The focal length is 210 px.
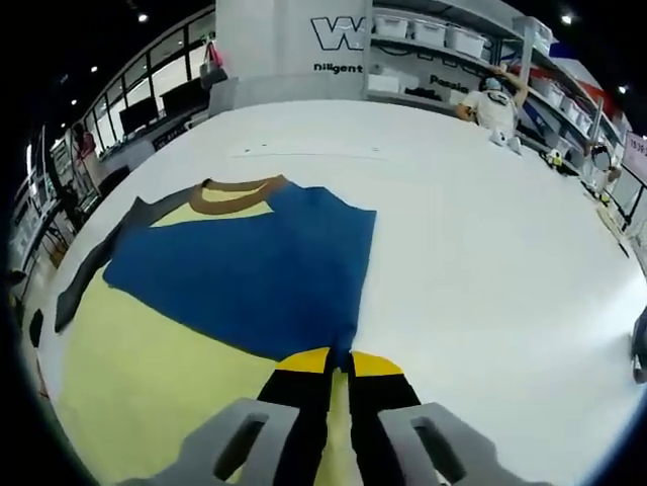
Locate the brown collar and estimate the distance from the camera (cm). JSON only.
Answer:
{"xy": [239, 194], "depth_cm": 22.9}

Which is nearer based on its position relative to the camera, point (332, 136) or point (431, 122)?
point (332, 136)

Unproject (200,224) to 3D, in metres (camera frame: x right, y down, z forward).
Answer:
(-0.142, -0.031, 0.193)

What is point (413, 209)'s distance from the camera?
8.48 inches

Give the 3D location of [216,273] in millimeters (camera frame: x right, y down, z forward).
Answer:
(-93, 16, 151)

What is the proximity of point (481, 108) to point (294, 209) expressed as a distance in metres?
1.76

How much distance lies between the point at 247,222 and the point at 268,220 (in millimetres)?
22

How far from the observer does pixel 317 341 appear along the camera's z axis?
0.392ft

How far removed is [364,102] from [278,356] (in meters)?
0.86

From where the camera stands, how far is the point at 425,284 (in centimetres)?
15.5

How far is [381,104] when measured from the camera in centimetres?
65.8

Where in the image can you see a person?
(493, 100)

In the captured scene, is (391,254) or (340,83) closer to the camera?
(391,254)

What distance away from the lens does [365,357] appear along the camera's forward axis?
95mm

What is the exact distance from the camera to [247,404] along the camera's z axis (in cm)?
5.5

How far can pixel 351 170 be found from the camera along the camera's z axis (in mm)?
269

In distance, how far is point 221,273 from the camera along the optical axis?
0.497 ft

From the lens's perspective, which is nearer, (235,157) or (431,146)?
(235,157)

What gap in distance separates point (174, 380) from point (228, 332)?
2.39 inches
